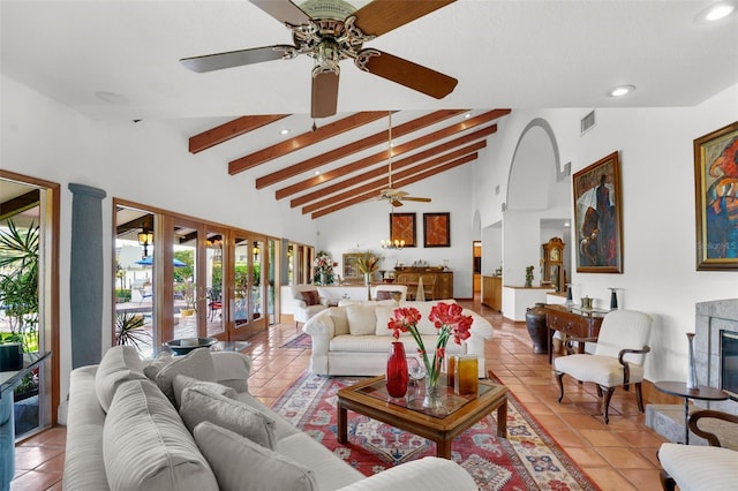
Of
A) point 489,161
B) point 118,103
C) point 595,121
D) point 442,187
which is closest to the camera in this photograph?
point 118,103

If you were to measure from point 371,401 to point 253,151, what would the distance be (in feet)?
15.4

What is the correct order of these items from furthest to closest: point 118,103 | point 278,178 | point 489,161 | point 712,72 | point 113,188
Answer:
point 489,161, point 278,178, point 113,188, point 118,103, point 712,72

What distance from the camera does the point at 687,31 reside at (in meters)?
2.03

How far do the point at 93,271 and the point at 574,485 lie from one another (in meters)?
3.83

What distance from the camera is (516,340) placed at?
19.7ft

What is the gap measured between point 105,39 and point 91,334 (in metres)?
2.34

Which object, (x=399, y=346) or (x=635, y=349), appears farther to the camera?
(x=635, y=349)

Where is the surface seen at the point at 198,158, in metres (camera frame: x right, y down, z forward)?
(-2.30, -1.17, 5.10)

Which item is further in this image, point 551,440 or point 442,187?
point 442,187

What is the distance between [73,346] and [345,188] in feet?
23.6

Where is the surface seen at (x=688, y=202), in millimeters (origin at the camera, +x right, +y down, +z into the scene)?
(2578, -348, 3043)

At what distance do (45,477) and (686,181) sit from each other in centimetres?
499

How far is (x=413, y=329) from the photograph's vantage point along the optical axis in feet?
8.18

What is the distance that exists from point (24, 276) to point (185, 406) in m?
2.45

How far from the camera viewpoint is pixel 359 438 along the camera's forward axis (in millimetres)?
2736

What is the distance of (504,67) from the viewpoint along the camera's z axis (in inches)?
96.8

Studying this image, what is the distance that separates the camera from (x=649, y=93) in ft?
9.14

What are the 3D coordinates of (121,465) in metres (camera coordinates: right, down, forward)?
(-0.60, 0.53, 0.91)

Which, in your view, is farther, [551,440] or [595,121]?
[595,121]

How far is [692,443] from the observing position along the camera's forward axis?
8.24 ft

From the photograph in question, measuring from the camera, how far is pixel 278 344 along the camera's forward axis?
596cm

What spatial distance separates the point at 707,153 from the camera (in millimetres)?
2822
